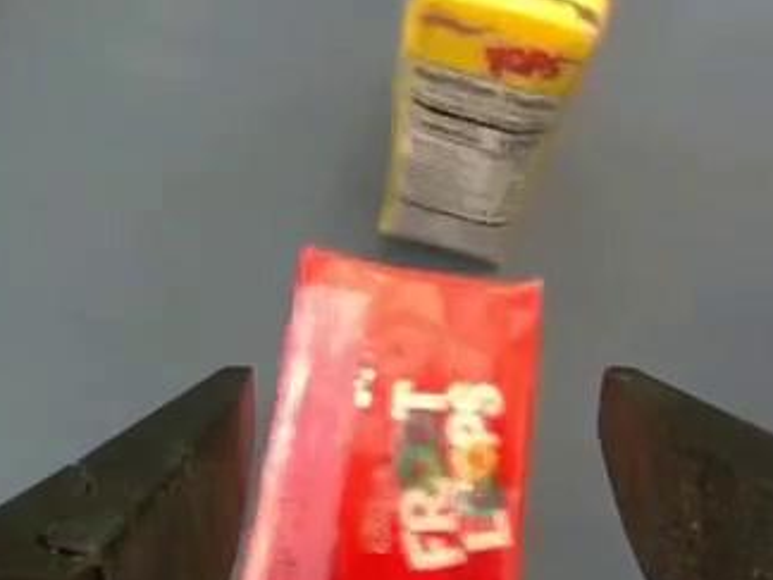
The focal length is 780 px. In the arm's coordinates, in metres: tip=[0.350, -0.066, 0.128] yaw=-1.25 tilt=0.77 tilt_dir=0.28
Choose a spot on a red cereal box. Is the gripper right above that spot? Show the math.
Red cereal box: at (402, 473)
Where the gripper would land: (418, 429)
Error right in the image ~ -0.003 m
Error up in the image ~ -0.008 m
Image right, in the arm's axes = (cos(yaw), sin(yaw)) = (cos(-1.25), sin(-1.25)) = (0.315, -0.949)
Image up, in the arm's axes = (-sin(yaw), cos(yaw)) = (0.949, 0.315)
Move = error right * image right + error up * image up = -0.003 * (0.315, -0.949) + (-0.008) * (0.949, 0.315) = (-0.009, 0.000) m
New position = tip + move = (0.350, -0.066) + (-0.009, 0.000) = (0.341, -0.066) m
Distance to move = sqrt((-0.009)**2 + 0.000**2) = 0.009 m
Lined up (within 0.02 m)? 0.009 < 0.02, so yes
